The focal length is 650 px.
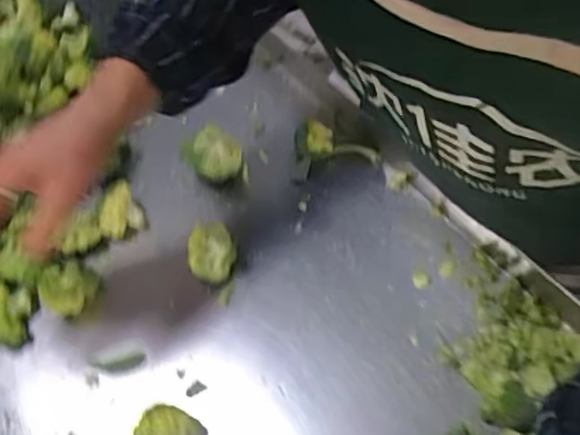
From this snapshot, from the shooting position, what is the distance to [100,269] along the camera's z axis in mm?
581

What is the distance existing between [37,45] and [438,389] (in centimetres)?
55.8

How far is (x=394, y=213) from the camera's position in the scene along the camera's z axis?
0.572m

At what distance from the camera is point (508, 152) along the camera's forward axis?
0.338 meters

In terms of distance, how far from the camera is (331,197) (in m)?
0.589

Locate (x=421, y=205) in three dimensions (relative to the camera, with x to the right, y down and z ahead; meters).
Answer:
(0.114, -0.010, 0.570)

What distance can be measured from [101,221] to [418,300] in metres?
0.287

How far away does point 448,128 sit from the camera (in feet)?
1.152

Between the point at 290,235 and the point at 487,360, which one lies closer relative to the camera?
the point at 487,360

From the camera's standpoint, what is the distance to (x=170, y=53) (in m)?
0.440

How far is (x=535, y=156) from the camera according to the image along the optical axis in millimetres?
335

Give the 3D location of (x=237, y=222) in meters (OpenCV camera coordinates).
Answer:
(-0.048, 0.004, 0.598)

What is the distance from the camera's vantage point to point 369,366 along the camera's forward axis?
19.57 inches

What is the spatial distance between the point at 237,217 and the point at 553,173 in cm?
31.7

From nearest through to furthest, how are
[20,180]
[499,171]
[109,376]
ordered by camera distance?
1. [499,171]
2. [20,180]
3. [109,376]

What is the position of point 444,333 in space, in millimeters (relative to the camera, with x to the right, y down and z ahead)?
(117, 88, 502)

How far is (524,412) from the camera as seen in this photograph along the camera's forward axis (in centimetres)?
45.0

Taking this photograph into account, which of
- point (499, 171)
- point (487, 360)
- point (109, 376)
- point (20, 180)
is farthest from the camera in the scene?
point (109, 376)

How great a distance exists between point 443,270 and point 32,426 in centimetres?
35.2

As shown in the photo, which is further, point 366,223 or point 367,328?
point 366,223

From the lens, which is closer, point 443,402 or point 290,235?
point 443,402

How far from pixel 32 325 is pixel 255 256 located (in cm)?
20.7

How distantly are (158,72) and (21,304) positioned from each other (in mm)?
257
